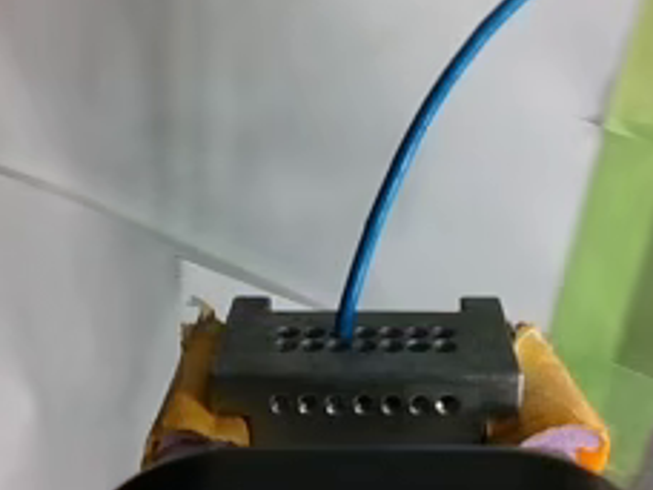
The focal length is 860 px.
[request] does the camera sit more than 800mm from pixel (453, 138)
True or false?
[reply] false
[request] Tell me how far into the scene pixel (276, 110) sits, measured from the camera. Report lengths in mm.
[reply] ~383mm
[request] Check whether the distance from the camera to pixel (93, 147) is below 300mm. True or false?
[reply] false
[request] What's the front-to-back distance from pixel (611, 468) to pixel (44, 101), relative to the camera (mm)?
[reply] ~69mm
